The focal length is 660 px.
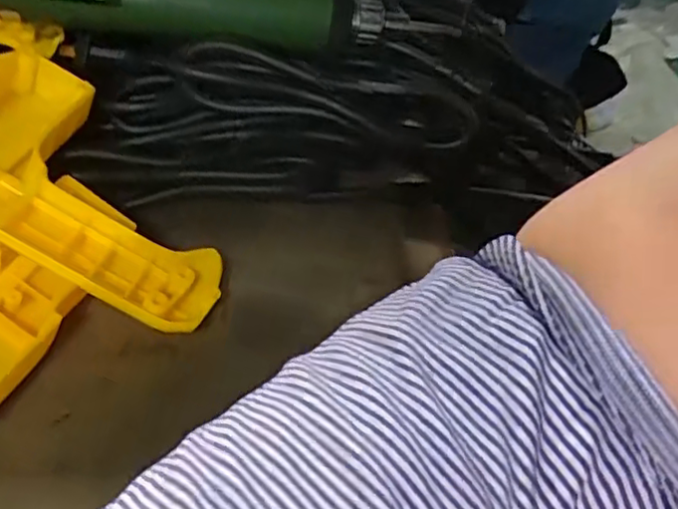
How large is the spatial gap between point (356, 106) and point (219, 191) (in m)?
0.083

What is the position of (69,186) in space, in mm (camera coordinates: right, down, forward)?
(-125, -32, 295)

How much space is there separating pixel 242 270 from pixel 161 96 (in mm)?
102

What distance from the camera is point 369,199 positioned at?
0.348 meters

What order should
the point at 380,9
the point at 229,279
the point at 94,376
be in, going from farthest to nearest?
the point at 380,9 → the point at 229,279 → the point at 94,376

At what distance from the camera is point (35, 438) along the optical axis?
249mm

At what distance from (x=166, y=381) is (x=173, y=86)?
5.99 inches

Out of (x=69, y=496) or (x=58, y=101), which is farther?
(x=58, y=101)

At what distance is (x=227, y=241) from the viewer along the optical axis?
0.327 meters

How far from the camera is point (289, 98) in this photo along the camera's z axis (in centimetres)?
33.1

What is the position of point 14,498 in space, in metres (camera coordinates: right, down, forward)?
(-0.120, 0.090, 0.232)

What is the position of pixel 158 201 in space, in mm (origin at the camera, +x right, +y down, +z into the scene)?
(-92, -27, 329)

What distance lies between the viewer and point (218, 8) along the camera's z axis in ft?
1.047

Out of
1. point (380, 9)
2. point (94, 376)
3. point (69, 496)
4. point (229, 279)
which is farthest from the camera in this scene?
point (380, 9)

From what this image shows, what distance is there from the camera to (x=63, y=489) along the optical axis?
0.237m

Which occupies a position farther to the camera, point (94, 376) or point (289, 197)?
point (289, 197)

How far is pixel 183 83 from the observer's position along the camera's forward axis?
1.080ft

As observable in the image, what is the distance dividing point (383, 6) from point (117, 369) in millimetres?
232

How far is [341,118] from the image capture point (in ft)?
1.109

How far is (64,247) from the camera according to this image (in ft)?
0.899

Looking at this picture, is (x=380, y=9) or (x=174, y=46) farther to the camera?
(x=380, y=9)

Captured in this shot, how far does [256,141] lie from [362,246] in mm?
79

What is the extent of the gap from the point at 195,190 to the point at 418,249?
0.384ft
